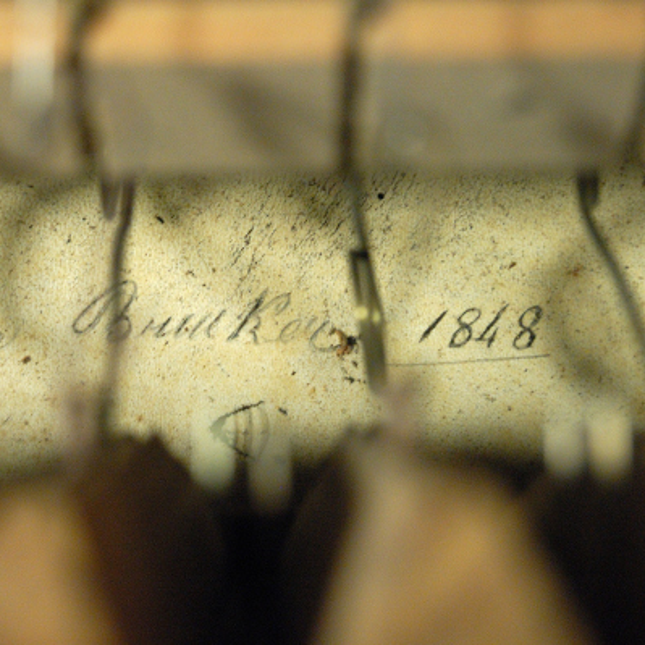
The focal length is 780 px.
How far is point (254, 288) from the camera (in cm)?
11.5
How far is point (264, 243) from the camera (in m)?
0.115
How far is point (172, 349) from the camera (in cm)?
11.5
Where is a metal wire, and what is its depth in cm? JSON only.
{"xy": [629, 306], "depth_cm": 11.5}
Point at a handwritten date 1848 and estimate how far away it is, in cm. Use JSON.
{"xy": [485, 327], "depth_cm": 11.5}
